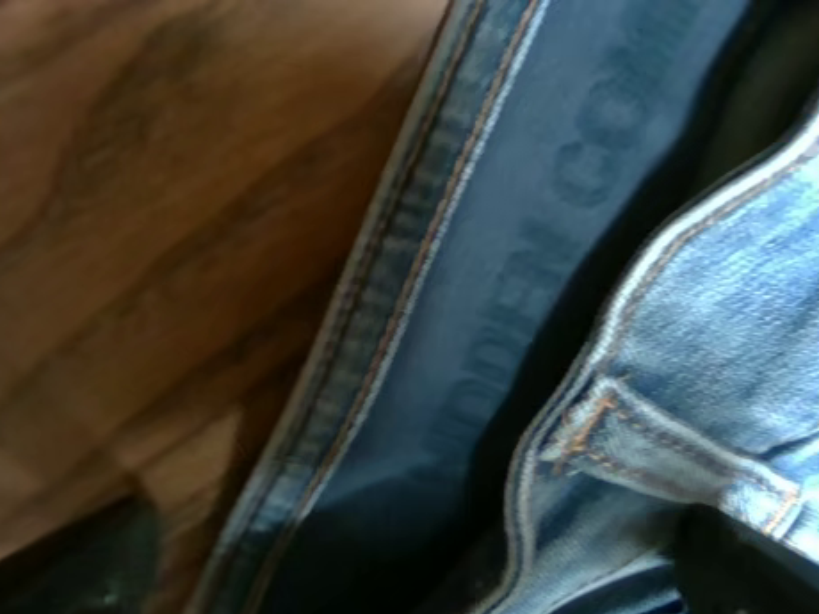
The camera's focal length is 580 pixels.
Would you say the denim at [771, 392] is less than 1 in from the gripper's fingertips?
No
